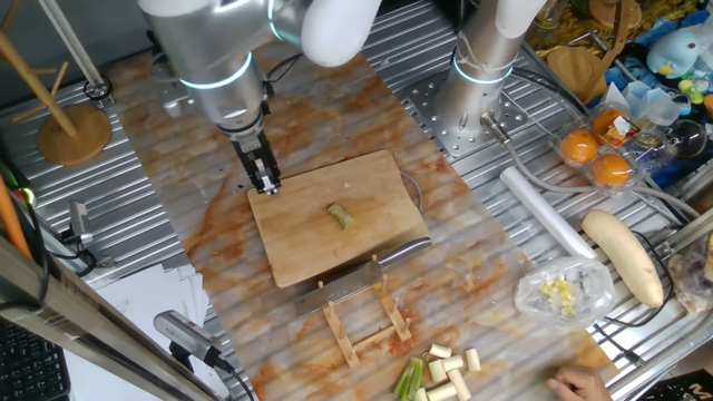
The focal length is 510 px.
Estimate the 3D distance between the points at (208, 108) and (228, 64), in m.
0.083
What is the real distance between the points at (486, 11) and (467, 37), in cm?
8.4
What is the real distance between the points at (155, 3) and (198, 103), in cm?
16.3
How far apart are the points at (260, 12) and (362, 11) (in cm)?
12.0
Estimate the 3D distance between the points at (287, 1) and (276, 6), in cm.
1.9
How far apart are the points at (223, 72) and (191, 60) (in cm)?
4.1
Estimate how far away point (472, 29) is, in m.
1.001
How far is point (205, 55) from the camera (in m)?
0.607
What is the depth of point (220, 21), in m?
0.584
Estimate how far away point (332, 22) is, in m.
0.564
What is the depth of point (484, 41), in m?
0.994
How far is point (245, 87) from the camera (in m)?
0.677
